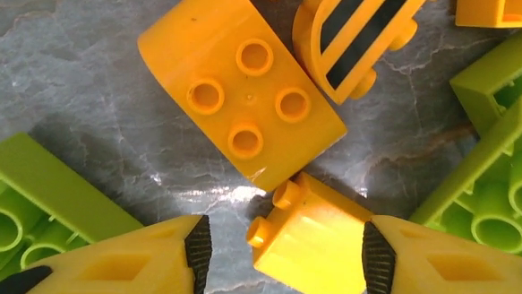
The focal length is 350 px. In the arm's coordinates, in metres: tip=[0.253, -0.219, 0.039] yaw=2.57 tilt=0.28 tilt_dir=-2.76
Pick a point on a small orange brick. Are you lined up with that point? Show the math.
Small orange brick: at (309, 245)
Going straight down, the gripper lands at: (278, 200)
Gap right in the picture ≈ 0.009 m
Gap up in the picture ≈ -0.014 m
Picture right, in the arm's axes = (cos(yaw), sin(yaw)) = (cos(2.57), sin(2.57)) = (-0.841, 0.541)
Picture up, in the arm's axes = (-sin(yaw), cos(yaw)) = (-0.541, -0.841)
Move = gap right × picture right + gap up × picture up = 0.009 × (-0.841, 0.541) + (-0.014) × (-0.541, -0.841) = (0.000, 0.017) m
Target = tip + move = (0.253, -0.219) + (0.000, 0.017) = (0.253, -0.202) m
Distance to move = √(0.000² + 0.017²) = 0.017 m
Lined up (within 0.02 m)? 0.017 < 0.02, so yes
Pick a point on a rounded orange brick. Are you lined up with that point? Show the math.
Rounded orange brick: at (237, 105)
Going straight down, the gripper lands at: (278, 200)
Gap right in the picture ≈ -0.011 m
Gap up in the picture ≈ 0.033 m
Picture right, in the arm's axes = (cos(yaw), sin(yaw)) = (cos(2.57), sin(2.57)) = (-0.841, 0.541)
Picture up, in the arm's axes = (-sin(yaw), cos(yaw)) = (-0.541, -0.841)
Move = gap right × picture right + gap up × picture up = -0.011 × (-0.841, 0.541) + 0.033 × (-0.541, -0.841) = (-0.009, -0.034) m
Target = tip + move = (0.253, -0.219) + (-0.009, -0.034) = (0.244, -0.253) m
Distance to move = √((-0.009)² + (-0.034)²) = 0.035 m
Lined up (within 0.02 m)? 0.035 ≥ 0.02, so no
